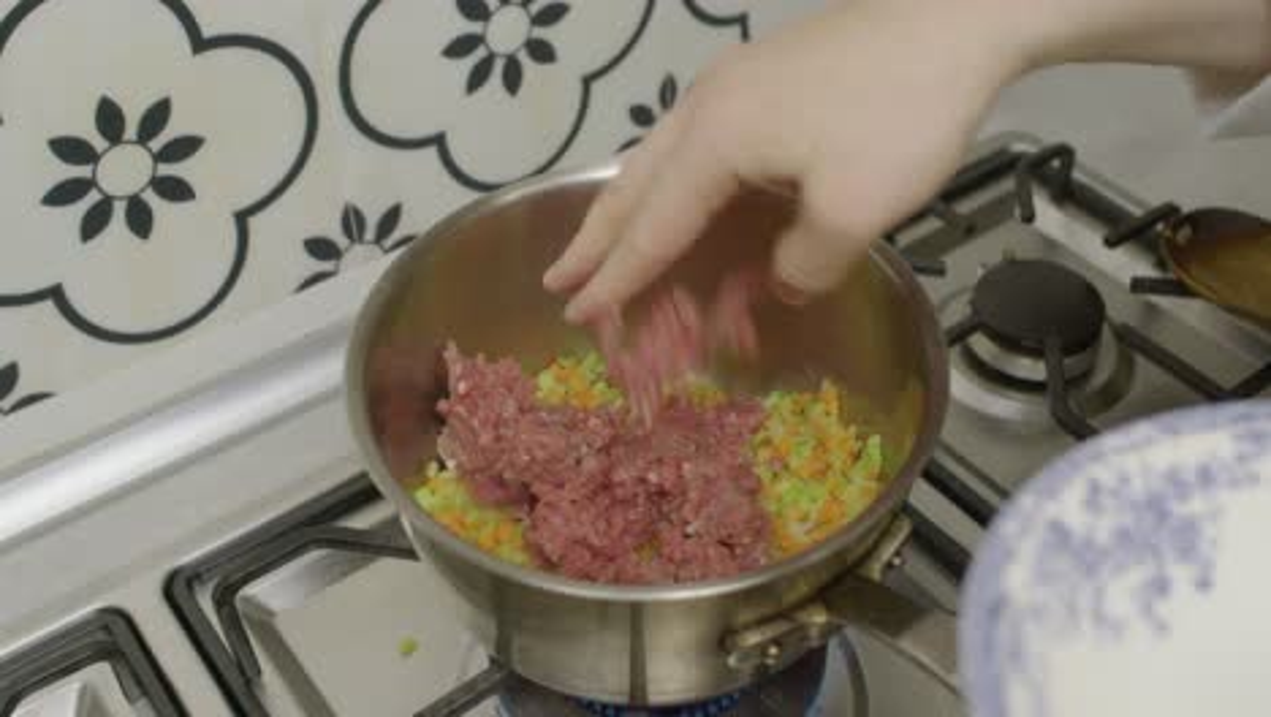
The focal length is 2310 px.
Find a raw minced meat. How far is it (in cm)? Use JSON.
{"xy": [609, 476], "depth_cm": 96.2}
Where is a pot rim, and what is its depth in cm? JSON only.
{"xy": [596, 587], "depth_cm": 83.0}
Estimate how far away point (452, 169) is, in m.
1.060
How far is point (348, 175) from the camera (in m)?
1.026
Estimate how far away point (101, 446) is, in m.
1.031
